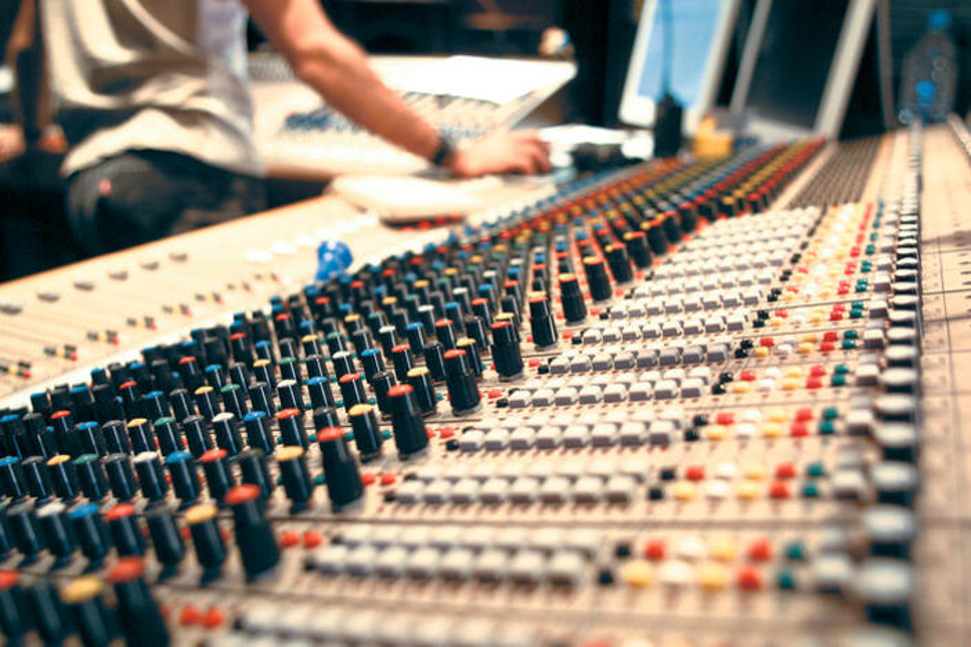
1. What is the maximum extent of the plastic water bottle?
0.7 feet
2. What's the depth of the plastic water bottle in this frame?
7.4 feet
